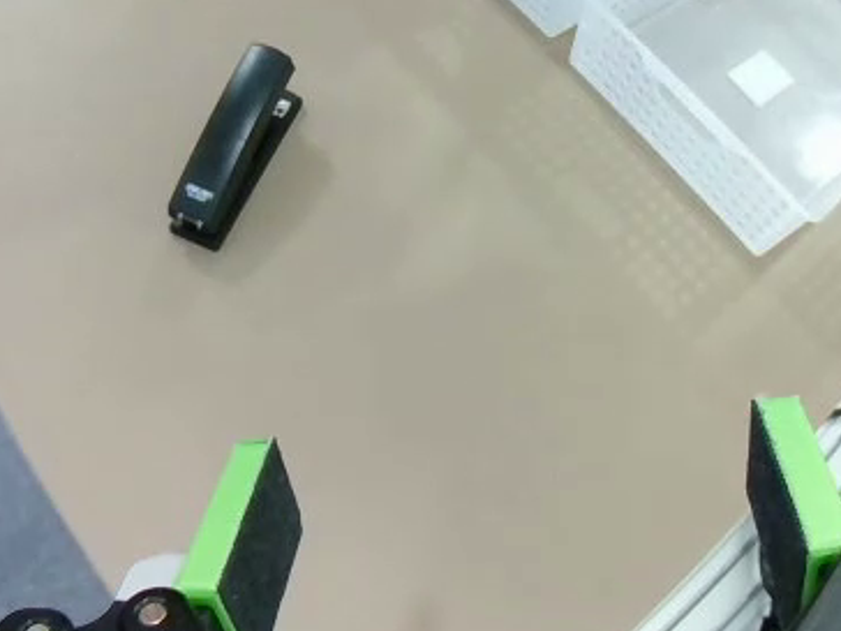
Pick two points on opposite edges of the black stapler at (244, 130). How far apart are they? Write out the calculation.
True span ≈ 12.0 cm
Edge pixels: (185, 239), (285, 57)
Span in the image = √((285 - 185)² + (239 - 57)²) = 208 px
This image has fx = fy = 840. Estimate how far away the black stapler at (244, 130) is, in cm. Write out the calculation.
Distance from the camera = focal length × true span / span in the image = 840 × 12.0 / 208 = 48.5 cm
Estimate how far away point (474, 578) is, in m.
0.411
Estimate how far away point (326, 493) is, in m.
0.423
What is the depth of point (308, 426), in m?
0.439
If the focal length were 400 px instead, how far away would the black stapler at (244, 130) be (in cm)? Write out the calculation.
Distance from the camera = focal length × true span / span in the image = 400 × 12.0 / 208 = 23.1 cm
